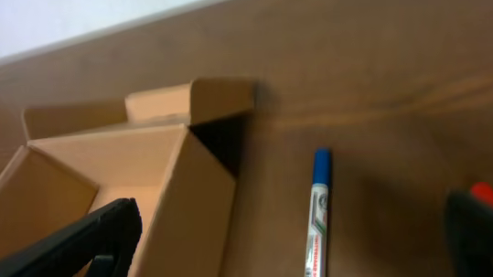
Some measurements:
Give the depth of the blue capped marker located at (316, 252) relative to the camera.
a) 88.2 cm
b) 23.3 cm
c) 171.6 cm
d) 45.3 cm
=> b) 23.3 cm
